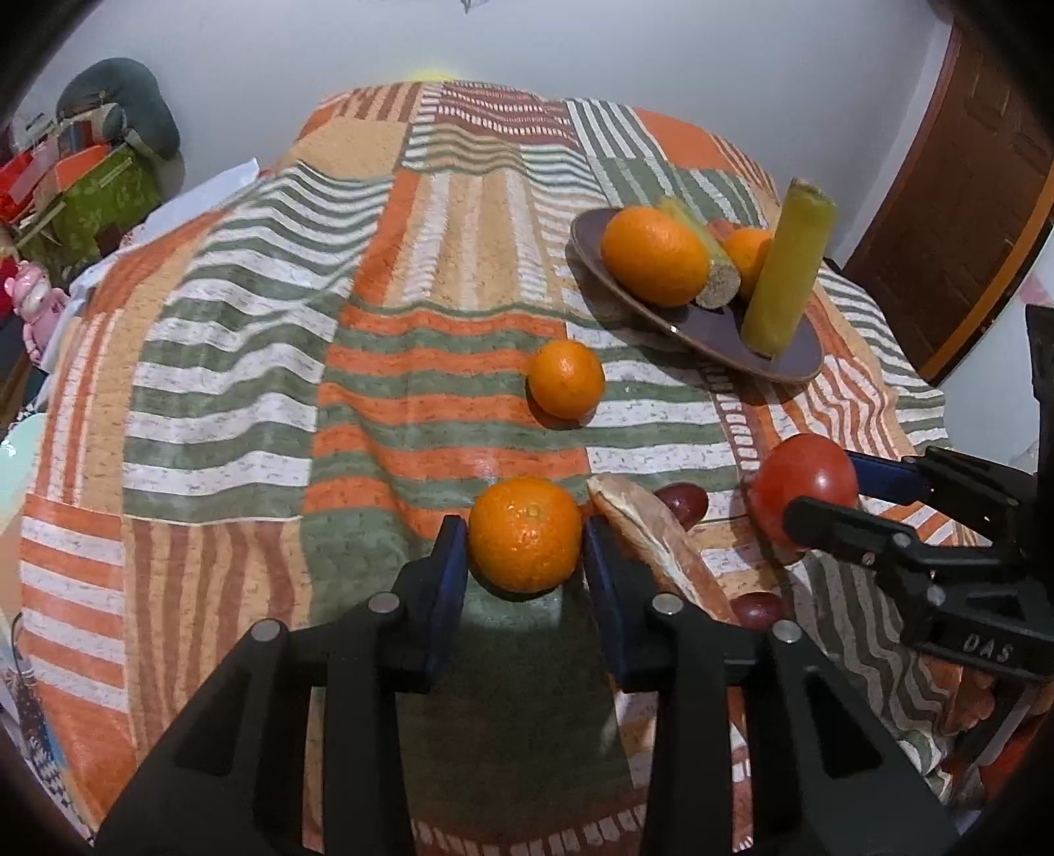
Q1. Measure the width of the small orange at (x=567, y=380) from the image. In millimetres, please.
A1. 35 millimetres

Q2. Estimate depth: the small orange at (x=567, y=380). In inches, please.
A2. 6.3 inches

